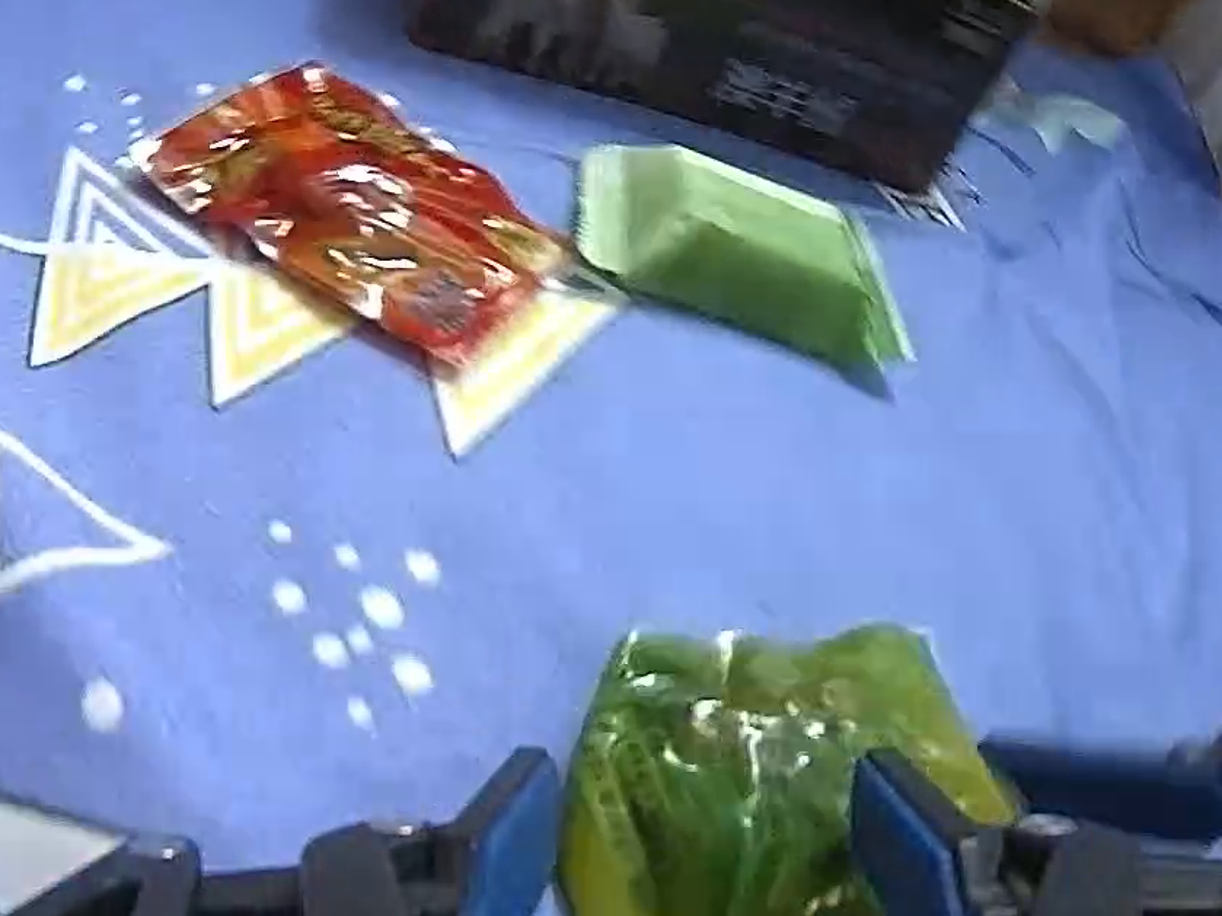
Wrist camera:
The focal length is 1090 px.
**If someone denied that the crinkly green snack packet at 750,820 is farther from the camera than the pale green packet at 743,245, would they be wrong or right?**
right

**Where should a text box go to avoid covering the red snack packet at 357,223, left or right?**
right

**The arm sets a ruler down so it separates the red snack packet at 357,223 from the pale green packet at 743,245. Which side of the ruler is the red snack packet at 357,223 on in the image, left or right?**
left

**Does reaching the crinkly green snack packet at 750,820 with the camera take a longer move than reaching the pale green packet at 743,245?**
no

